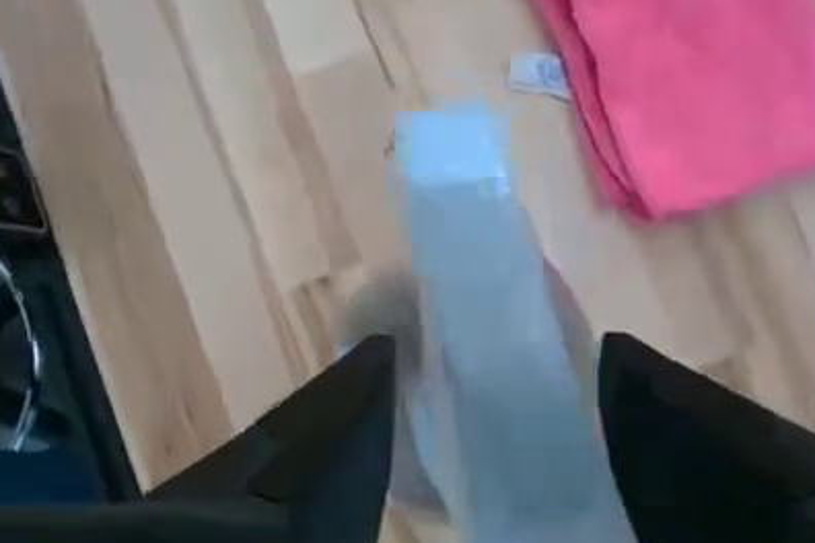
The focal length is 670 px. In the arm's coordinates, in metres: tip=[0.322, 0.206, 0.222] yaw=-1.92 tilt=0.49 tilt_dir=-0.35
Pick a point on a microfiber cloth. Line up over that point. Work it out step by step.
Microfiber cloth: pixel (713, 75)
Spot straight below the gripper: (462, 350)
Offset right in the image: about 0.123 m
Offset up in the image: about 0.135 m
Image right, in the arm's axes = (cos(yaw), sin(yaw)) = (cos(-1.92), sin(-1.92)) = (-0.342, -0.940)
Image up, in the arm's axes = (-sin(yaw), cos(yaw)) = (0.940, -0.342)
Move = offset right * image right + offset up * image up = 0.123 * (-0.342, -0.940) + 0.135 * (0.940, -0.342) = (0.085, -0.162) m
Target = tip + move = (0.322, 0.206) + (0.085, -0.162) = (0.407, 0.044) m
Length of the move = sqrt(0.085^2 + (-0.162)^2) = 0.183 m
Already lined up (within 0.02 m)? 0.183 >= 0.02, so no
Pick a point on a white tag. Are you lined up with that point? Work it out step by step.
White tag: pixel (538, 77)
Spot straight below the gripper: (462, 350)
Offset right in the image: about 0.039 m
Offset up in the image: about 0.143 m
Image right, in the arm's axes = (cos(yaw), sin(yaw)) = (cos(-1.92), sin(-1.92)) = (-0.342, -0.940)
Image up, in the arm's axes = (-sin(yaw), cos(yaw)) = (0.940, -0.342)
Move = offset right * image right + offset up * image up = 0.039 * (-0.342, -0.940) + 0.143 * (0.940, -0.342) = (0.121, -0.086) m
Target = tip + move = (0.322, 0.206) + (0.121, -0.086) = (0.443, 0.120) m
Length of the move = sqrt(0.121^2 + (-0.086)^2) = 0.148 m
Lined up (within 0.02 m)? 0.148 >= 0.02, so no
